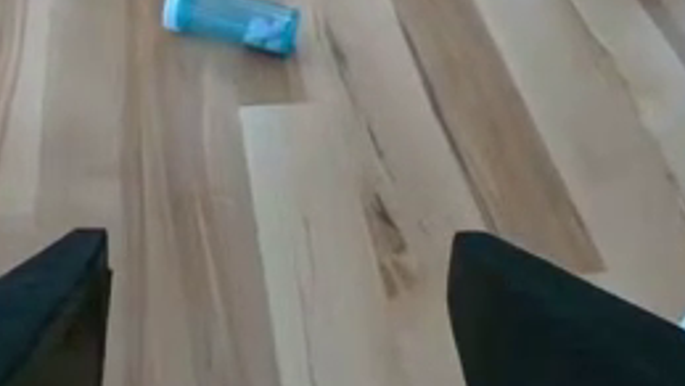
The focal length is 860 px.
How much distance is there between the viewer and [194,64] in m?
0.40

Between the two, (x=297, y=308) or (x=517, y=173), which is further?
(x=517, y=173)

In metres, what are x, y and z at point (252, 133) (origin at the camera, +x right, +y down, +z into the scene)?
(-0.040, -0.026, 0.374)

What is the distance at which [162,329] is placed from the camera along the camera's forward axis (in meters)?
0.31

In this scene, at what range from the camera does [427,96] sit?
403mm

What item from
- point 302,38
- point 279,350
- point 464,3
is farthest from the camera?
point 464,3

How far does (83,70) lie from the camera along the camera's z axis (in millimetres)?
388

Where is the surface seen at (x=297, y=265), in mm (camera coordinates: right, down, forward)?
(-18, 27, 332)

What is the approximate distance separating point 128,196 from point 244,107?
7.2 cm

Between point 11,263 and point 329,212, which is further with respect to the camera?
point 329,212

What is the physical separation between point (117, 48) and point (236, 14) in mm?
60

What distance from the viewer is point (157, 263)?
1.064 feet

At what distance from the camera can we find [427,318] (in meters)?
0.33

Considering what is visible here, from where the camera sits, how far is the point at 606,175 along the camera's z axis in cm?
38.3

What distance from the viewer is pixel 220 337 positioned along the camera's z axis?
1.011ft

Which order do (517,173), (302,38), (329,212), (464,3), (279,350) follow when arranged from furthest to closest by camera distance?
(464,3)
(302,38)
(517,173)
(329,212)
(279,350)

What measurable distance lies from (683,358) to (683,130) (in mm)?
354

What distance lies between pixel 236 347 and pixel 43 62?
0.17 m

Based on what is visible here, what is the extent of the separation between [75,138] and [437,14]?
0.646 ft

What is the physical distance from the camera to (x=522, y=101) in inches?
16.11

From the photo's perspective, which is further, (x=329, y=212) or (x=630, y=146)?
(x=630, y=146)

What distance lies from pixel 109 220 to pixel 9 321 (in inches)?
10.52

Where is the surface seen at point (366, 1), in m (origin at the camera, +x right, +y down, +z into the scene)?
(0.011, -0.100, 0.446)
